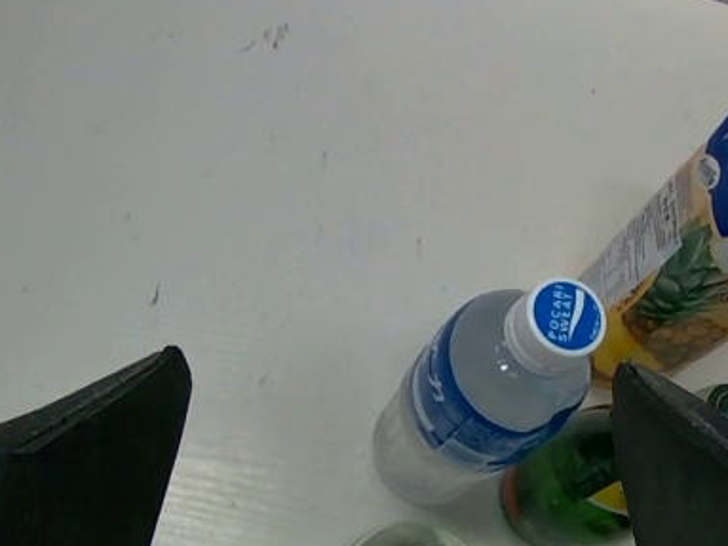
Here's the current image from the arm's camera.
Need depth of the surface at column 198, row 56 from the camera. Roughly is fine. 525 mm.
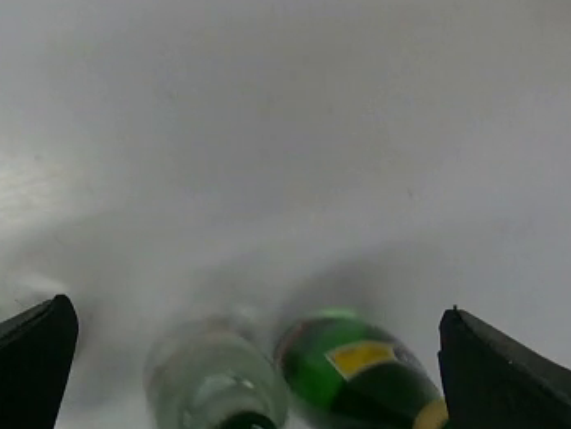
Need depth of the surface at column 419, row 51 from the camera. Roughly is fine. 446 mm.
